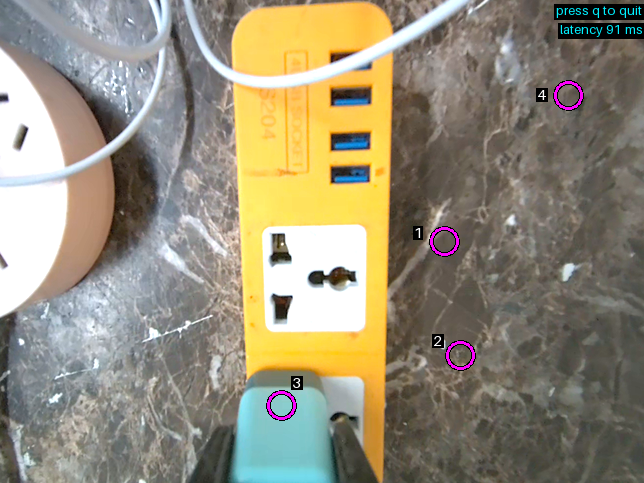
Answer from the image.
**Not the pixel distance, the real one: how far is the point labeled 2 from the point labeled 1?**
Around 4.8 centimetres.

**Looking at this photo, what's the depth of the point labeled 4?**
I'd say 13.9 centimetres.

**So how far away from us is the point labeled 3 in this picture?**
It's about 9.0 centimetres away.

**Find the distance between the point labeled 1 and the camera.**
I'd say 14.3 centimetres.

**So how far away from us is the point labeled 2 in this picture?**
The point labeled 2 sits about 15.0 centimetres away.

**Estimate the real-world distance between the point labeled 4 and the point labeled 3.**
Approximately 14.8 centimetres.

